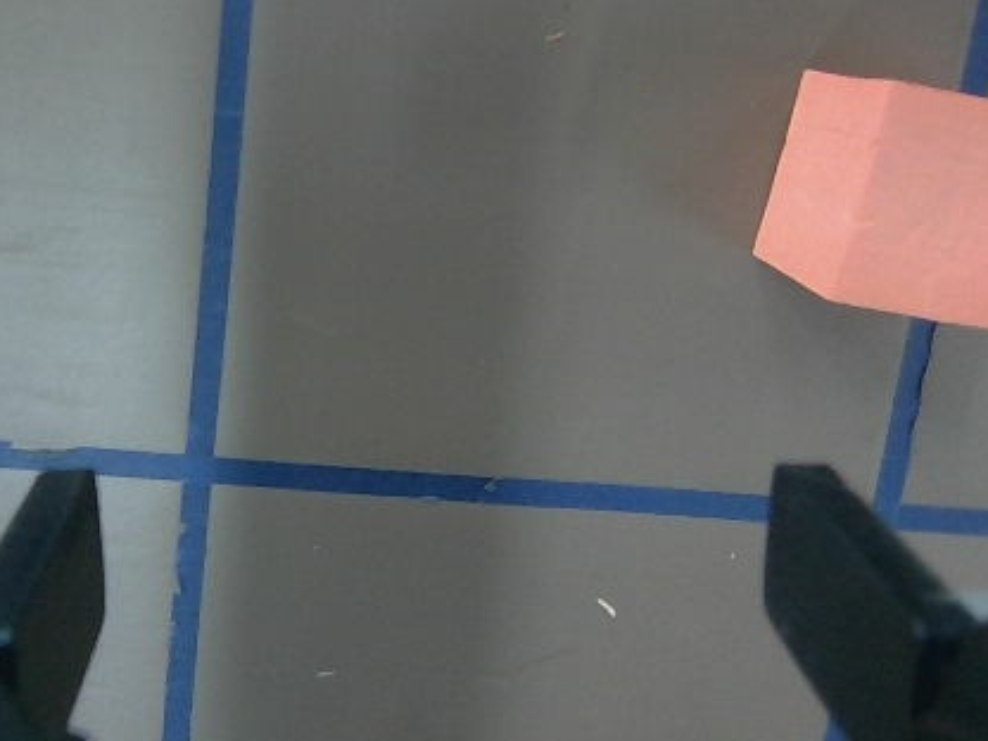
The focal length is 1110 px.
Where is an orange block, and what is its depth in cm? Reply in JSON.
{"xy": [920, 200], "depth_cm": 30.9}
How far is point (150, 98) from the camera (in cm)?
35.6
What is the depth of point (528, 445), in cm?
38.1
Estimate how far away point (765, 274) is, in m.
0.37
